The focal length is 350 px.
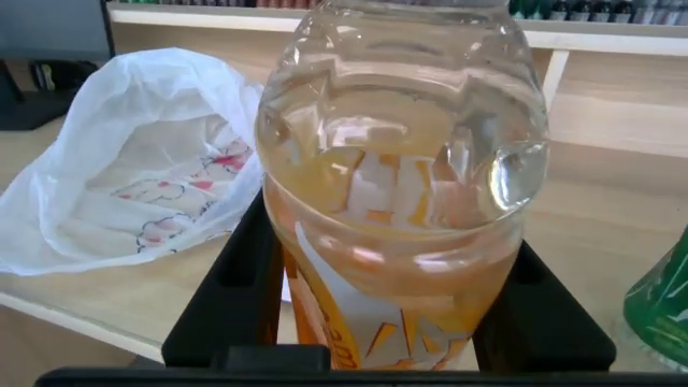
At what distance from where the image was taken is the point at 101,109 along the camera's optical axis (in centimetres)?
46.3

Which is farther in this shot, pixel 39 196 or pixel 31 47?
pixel 31 47

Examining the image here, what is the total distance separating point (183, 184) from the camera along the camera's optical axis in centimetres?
46.0

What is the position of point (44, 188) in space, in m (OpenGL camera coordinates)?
(-0.310, 0.004, -0.363)

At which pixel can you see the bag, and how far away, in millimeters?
(128, 184), 459 millimeters

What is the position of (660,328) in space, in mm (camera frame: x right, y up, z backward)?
(224, -96, -248)

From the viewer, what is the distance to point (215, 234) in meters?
0.358

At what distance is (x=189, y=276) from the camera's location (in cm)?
32.7

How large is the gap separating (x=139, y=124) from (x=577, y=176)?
0.629m

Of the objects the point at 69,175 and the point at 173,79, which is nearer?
the point at 69,175

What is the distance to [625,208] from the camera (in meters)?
0.416

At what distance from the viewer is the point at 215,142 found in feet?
1.808

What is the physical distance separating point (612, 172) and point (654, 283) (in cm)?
28.6

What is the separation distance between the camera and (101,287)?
31.8 cm

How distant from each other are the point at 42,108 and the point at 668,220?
1.012m

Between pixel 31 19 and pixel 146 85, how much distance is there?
29.7 cm

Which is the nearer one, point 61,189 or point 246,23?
point 61,189

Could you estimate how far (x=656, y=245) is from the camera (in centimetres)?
36.3
